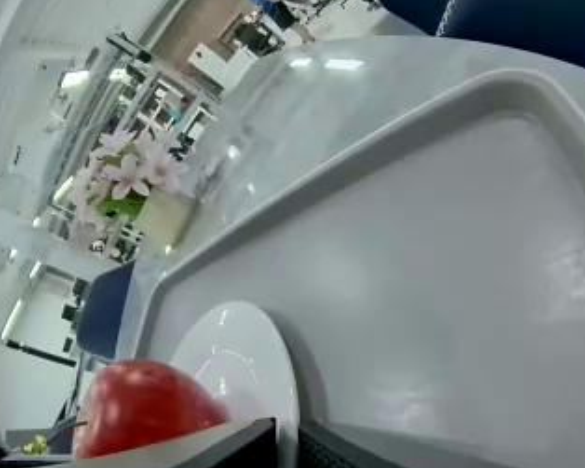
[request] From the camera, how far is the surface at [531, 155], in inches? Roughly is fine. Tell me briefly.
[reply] About 4 in.
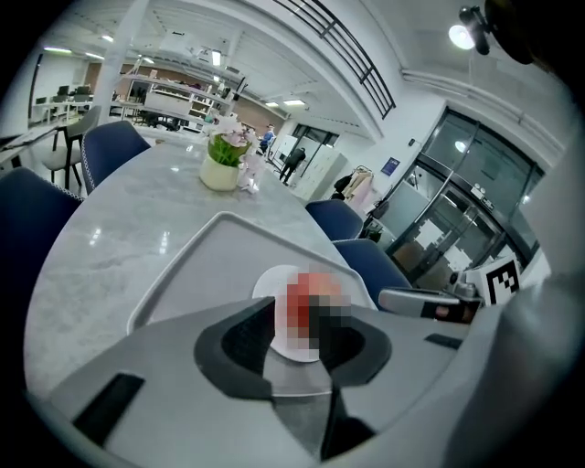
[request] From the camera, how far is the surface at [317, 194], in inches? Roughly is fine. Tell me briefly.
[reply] About 161 in.
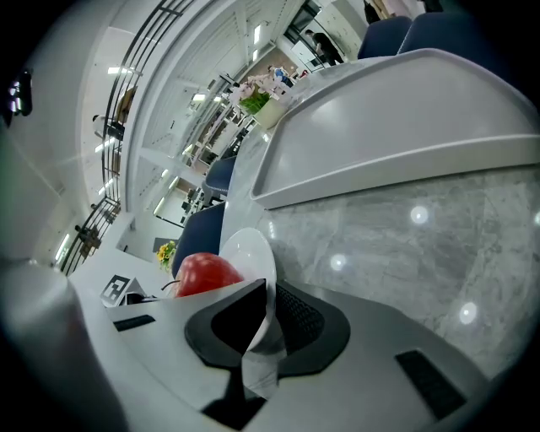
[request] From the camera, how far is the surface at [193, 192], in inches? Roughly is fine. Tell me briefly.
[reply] About 248 in.
